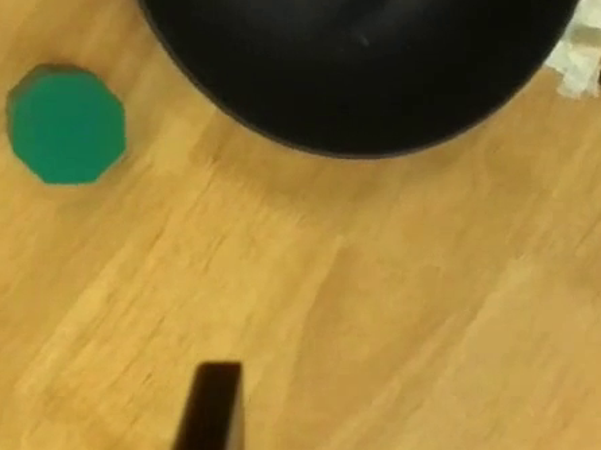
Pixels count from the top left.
the green block real width (mm): 39
